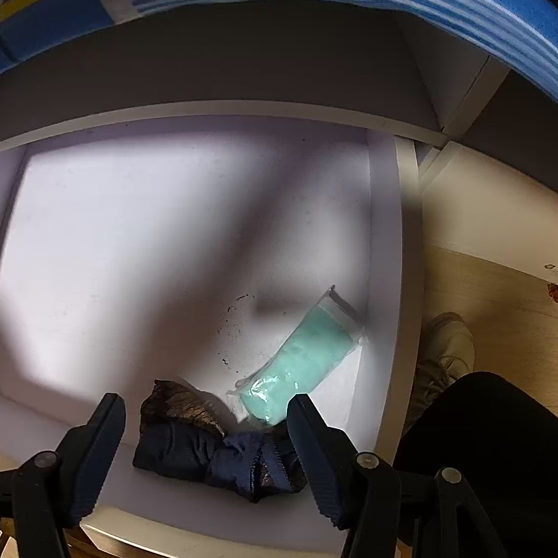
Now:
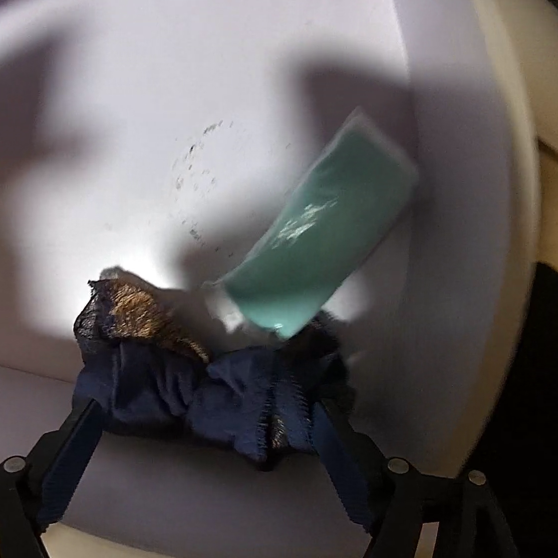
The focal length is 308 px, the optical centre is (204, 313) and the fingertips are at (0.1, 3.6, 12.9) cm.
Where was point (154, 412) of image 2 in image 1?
[189, 461]
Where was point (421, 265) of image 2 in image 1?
[360, 386]
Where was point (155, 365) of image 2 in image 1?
[192, 435]
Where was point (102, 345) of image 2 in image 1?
[159, 420]
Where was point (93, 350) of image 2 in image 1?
[153, 423]
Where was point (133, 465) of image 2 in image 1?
[173, 493]
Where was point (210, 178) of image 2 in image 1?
[237, 329]
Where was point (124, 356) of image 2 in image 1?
[174, 429]
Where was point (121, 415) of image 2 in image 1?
[168, 461]
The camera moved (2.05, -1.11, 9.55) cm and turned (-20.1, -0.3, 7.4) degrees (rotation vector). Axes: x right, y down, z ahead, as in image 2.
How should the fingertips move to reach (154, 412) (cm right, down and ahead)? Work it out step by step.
In image 1: (189, 461)
Lens distortion: too large to triangulate
Depth by eye: about 13.5 cm
Right of the camera: about -2.3 cm
Down from the camera: about 4.5 cm
Offset = (right, down, depth) - fingertips = (-2.3, 4.5, 13.5) - (0.1, 3.6, 12.9) = (-2.4, 0.9, 0.6) cm
Between the fingers? maybe
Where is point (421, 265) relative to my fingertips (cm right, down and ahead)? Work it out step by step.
In image 1: (360, 386)
Lens distortion: too large to triangulate
Depth by eye: about 11.9 cm
Right of the camera: about 10.3 cm
Down from the camera: about -2.3 cm
Offset = (right, down, depth) - fingertips = (10.3, -2.3, 11.9) - (0.1, 3.6, 12.9) = (10.2, -5.9, -1.0) cm
Between the fingers? no
